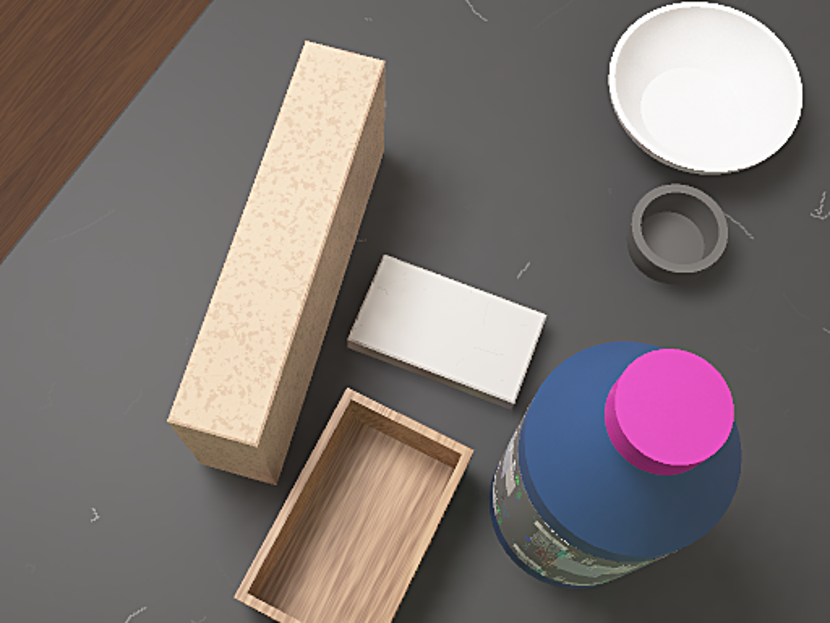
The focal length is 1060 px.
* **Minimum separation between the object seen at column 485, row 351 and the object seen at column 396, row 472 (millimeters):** 23 mm
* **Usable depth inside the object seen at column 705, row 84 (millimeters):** 22 mm
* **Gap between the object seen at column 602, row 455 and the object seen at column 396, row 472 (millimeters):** 10 mm
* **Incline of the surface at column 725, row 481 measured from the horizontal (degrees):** 58 degrees
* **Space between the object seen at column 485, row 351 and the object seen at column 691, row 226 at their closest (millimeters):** 45 mm
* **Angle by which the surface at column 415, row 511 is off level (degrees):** 0 degrees
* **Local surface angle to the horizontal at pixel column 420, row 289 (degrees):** 0 degrees
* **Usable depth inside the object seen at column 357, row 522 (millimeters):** 29 mm
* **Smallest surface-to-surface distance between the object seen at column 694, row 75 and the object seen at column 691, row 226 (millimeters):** 6 mm
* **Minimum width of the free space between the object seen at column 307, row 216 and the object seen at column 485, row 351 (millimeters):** 10 mm
